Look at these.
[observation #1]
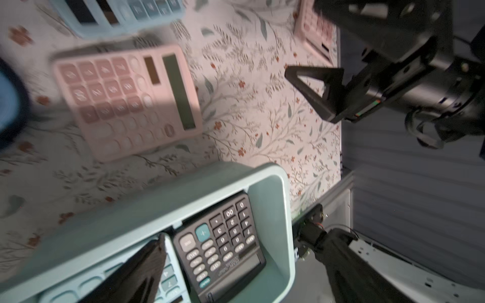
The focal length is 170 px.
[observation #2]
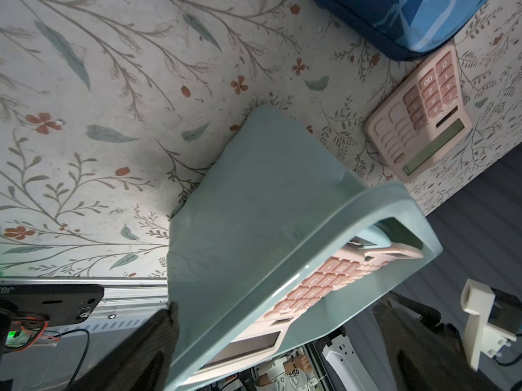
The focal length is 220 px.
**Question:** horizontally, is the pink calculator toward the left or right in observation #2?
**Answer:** right

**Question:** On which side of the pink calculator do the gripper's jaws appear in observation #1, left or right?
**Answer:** right

